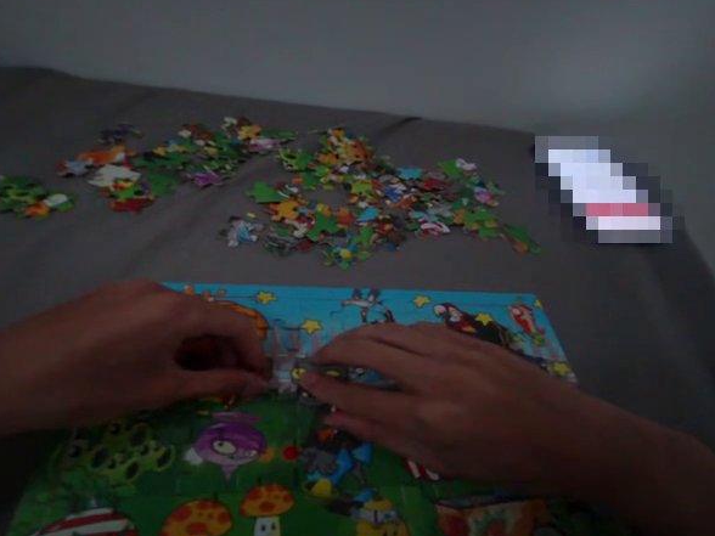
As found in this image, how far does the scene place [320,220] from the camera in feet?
1.00

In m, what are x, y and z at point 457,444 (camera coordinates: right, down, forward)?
(0.039, 0.094, 0.158)

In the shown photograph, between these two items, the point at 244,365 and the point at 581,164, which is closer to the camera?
the point at 244,365

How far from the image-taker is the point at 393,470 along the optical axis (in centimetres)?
20.1

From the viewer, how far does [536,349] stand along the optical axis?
0.27m

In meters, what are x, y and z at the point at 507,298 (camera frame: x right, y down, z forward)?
(0.107, 0.030, 0.297)

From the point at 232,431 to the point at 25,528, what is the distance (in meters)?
0.09

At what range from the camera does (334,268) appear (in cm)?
28.4

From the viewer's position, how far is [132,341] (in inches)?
5.63

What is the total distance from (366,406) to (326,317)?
8.7cm

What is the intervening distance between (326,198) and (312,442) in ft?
0.77

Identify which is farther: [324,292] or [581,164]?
[581,164]

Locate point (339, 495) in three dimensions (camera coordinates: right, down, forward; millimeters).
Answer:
(-9, 149, 188)

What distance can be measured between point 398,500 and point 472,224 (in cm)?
25.9

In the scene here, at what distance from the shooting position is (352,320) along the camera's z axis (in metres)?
0.26

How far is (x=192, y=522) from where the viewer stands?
166mm

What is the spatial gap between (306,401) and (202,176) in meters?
0.24

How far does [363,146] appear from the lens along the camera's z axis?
1.231ft

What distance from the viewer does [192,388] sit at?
0.18 meters

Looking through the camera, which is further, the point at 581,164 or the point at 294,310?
the point at 581,164

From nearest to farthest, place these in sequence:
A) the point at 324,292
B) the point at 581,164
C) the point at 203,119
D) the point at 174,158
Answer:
1. the point at 324,292
2. the point at 174,158
3. the point at 203,119
4. the point at 581,164

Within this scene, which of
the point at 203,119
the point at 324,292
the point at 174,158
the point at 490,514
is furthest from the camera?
the point at 203,119

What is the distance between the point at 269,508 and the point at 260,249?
0.20 m
